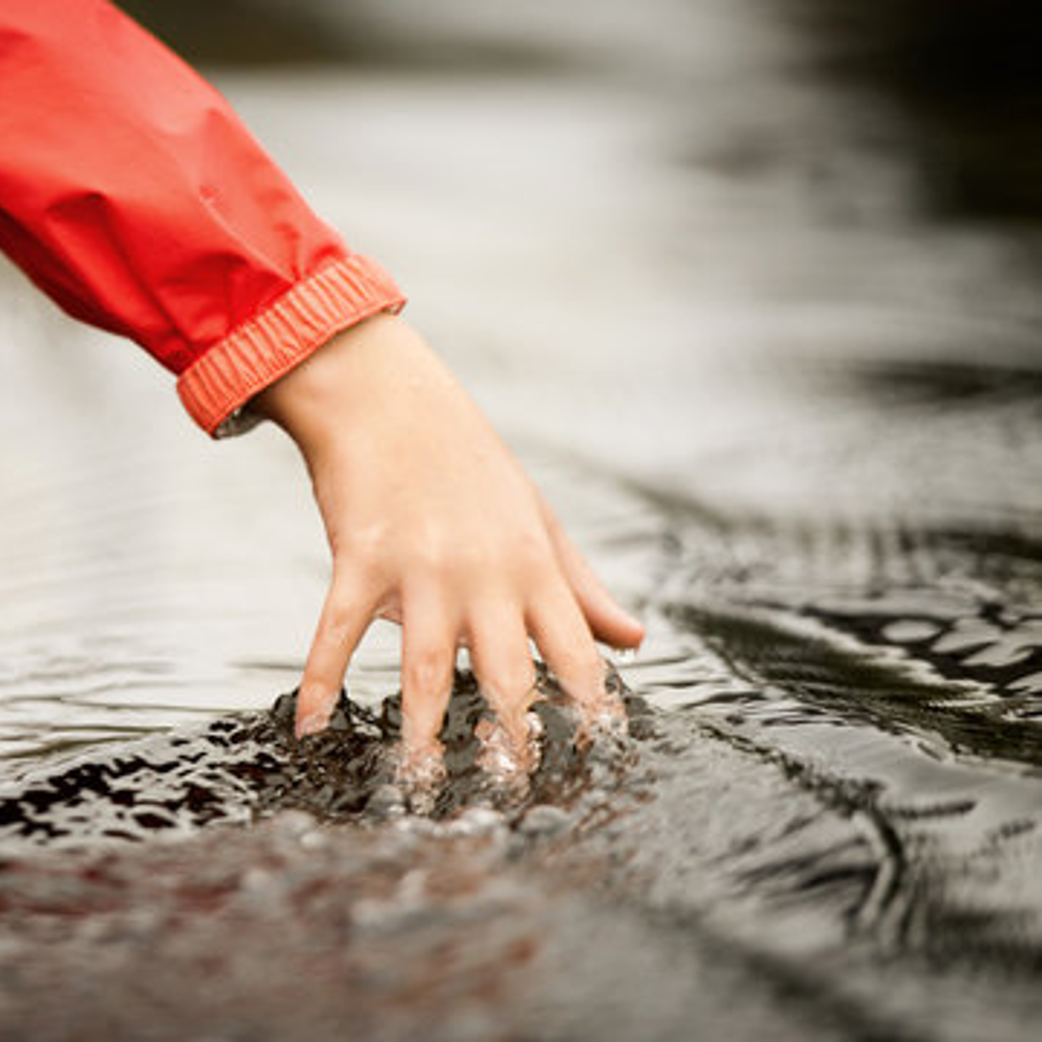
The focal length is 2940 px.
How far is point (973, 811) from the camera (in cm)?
98.8
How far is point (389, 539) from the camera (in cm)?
96.8
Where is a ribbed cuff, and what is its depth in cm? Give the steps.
Location: (285, 337)
Edge pixels: (186, 406), (383, 270)
Span in pixels = sqrt((383 - 186)**2 + (406 - 270)**2) = 239 px
Real span ~ 8.0 cm
Depth = focal length * real span / span in pixels = 2940 * 8.0 / 239 = 98.4 cm
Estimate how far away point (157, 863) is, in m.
0.948
